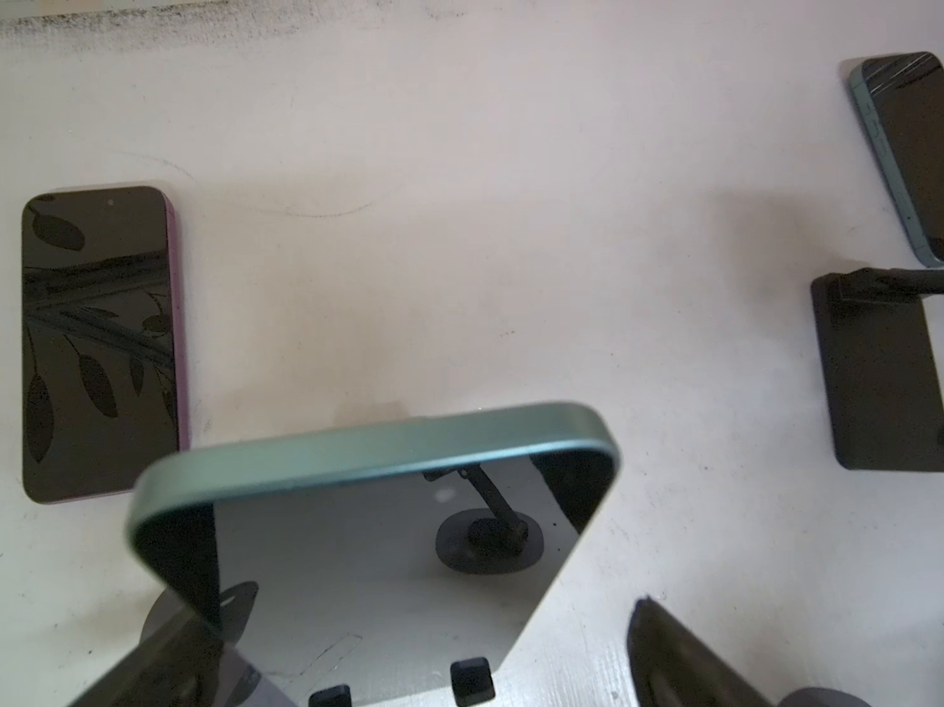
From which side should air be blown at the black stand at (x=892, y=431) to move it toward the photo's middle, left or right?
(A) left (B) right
B
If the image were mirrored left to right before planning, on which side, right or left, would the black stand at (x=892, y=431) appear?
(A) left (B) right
A
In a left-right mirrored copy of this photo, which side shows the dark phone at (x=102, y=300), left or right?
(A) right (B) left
A
